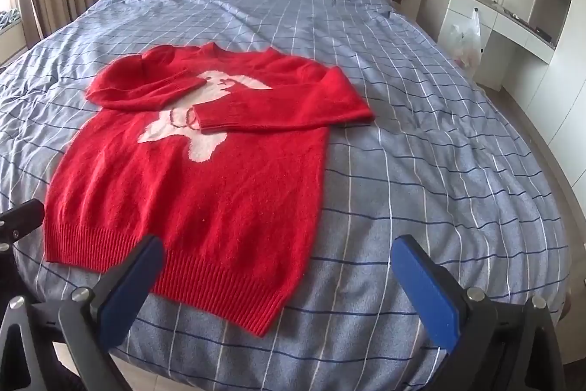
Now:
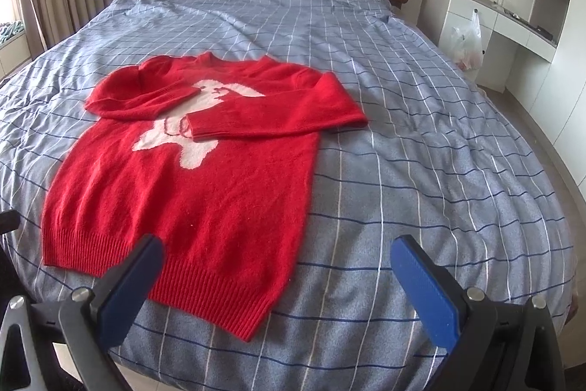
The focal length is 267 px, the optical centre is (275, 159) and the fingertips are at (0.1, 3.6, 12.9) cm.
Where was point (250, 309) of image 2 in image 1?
[264, 305]
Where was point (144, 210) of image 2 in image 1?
[153, 204]
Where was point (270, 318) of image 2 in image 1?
[283, 313]
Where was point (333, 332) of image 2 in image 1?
[344, 325]
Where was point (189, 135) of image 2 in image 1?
[196, 127]
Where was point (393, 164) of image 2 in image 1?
[400, 160]
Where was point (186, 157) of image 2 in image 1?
[195, 149]
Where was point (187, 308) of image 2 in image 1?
[199, 304]
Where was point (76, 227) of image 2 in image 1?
[81, 222]
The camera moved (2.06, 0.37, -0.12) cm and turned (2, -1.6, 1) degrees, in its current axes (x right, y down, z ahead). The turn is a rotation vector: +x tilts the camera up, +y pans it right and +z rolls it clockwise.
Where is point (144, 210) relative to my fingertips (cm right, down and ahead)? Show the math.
Same point in image 1: (153, 204)
Lens distortion: too large to triangulate
Estimated depth: about 25.2 cm
Right of the camera: about -13.8 cm
Down from the camera: about 5.3 cm
Offset = (right, down, depth) - fingertips = (-13.8, 5.3, 25.2) - (0.1, 3.6, 12.9) = (-13.9, 1.7, 12.3) cm
If I closed now, would that point be between the fingertips? no
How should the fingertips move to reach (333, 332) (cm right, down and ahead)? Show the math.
Same point in image 1: (344, 325)
Lens distortion: too large to triangulate
Estimated depth: about 20.5 cm
Right of the camera: about 5.3 cm
Down from the camera: about 15.9 cm
Offset = (right, down, depth) - fingertips = (5.3, 15.9, 20.5) - (0.1, 3.6, 12.9) = (5.2, 12.3, 7.6) cm
If I closed now, would that point be between the fingertips? no
